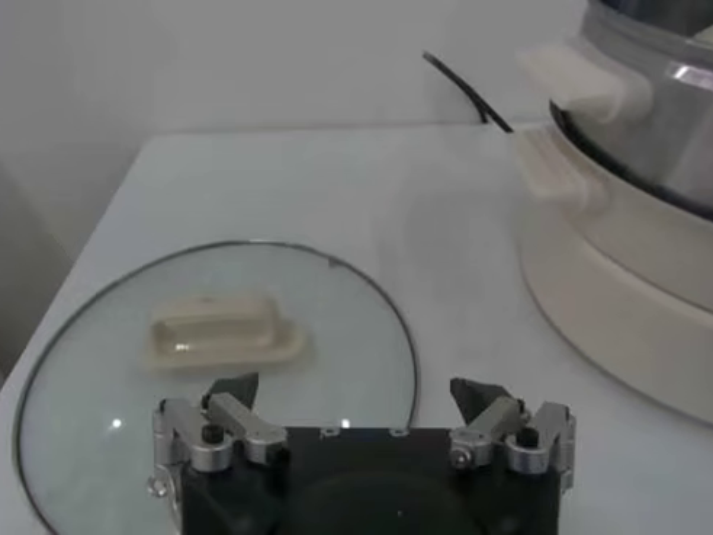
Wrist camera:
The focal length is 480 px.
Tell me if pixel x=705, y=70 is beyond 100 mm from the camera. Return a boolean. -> true
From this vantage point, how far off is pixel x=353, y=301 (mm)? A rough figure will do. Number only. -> 401
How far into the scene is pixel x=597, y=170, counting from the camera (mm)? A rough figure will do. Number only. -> 297
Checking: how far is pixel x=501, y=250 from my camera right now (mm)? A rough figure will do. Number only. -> 463
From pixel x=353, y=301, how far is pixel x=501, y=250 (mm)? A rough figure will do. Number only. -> 160
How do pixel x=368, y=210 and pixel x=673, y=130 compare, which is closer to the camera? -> pixel x=673, y=130
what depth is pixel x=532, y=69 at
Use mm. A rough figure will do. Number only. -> 290
